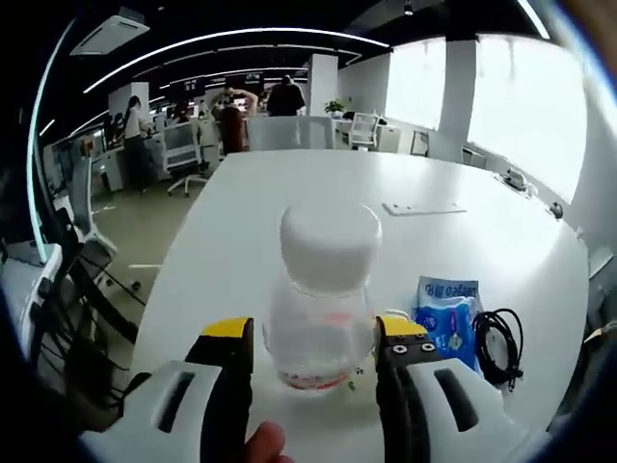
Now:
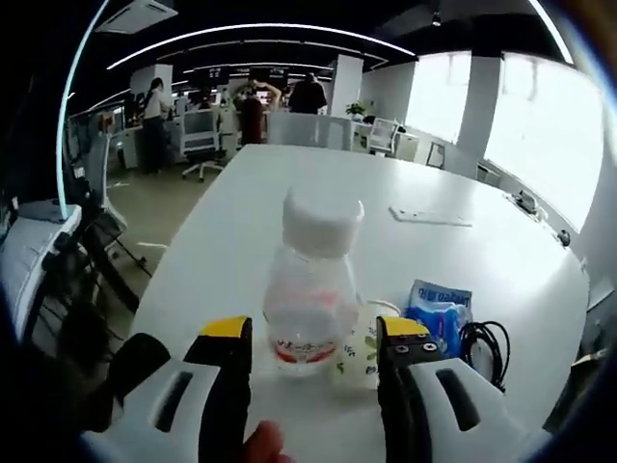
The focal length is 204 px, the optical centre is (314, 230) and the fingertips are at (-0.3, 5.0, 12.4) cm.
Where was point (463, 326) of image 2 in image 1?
[474, 317]
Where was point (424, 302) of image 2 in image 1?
[433, 299]
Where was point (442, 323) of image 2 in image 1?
[454, 318]
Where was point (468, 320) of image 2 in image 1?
[478, 311]
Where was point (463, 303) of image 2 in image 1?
[471, 294]
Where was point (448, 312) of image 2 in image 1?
[460, 306]
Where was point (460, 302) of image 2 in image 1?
[468, 294]
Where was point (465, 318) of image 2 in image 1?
[475, 309]
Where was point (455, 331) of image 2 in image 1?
[468, 324]
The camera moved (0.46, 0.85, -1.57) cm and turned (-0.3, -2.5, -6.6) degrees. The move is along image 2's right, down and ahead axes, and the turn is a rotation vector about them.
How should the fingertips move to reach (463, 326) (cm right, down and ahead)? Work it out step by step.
Same point in image 1: (474, 317)
Lens distortion: too large to triangulate
Depth by eye ≈ 18.3 cm
Right of the camera ≈ 18.6 cm
Down from the camera ≈ 12.1 cm
From the fingertips = (right, down, depth) − fingertips = (18.6, 12.1, 18.3) − (-0.3, 5.0, 12.4) = (18.9, 7.1, 5.9) cm
Would closing now pinch that exact spot? no
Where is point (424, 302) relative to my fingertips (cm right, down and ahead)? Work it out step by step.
Same point in image 1: (433, 299)
Lens distortion: too large to triangulate
Depth by eye ≈ 20.9 cm
Right of the camera ≈ 13.3 cm
Down from the camera ≈ 8.7 cm
From the fingertips = (right, down, depth) − fingertips = (13.3, 8.7, 20.9) − (-0.3, 5.0, 12.4) = (13.6, 3.7, 8.5) cm
Would closing now pinch that exact spot? no
